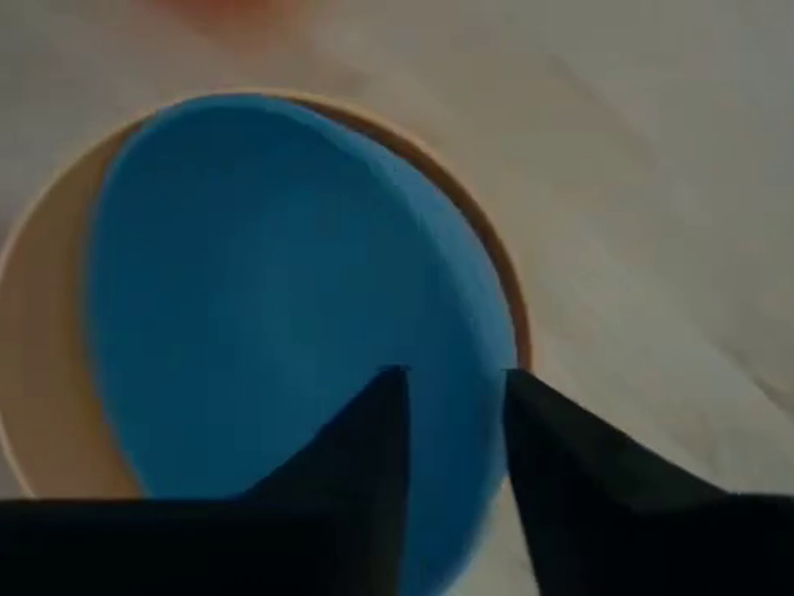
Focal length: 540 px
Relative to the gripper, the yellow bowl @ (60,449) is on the left.
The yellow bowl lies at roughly 16.9 centimetres from the camera.
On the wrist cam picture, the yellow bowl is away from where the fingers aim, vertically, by 4.8 centimetres down.
